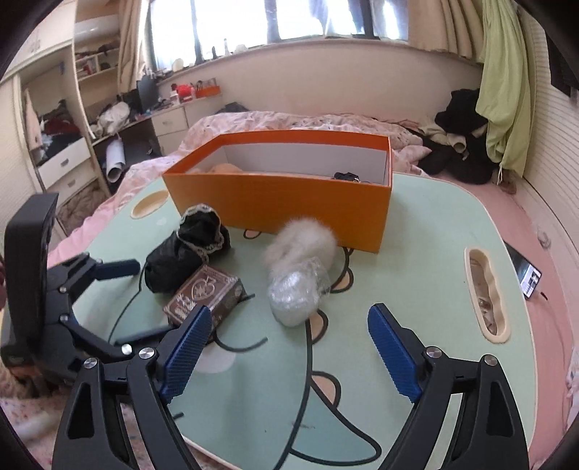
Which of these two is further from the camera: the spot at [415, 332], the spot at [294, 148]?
The more distant is the spot at [294, 148].

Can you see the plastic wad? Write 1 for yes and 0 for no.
1

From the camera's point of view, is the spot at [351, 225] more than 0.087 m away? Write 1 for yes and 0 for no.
1

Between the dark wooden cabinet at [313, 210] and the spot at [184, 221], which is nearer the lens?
I don't see a dark wooden cabinet.

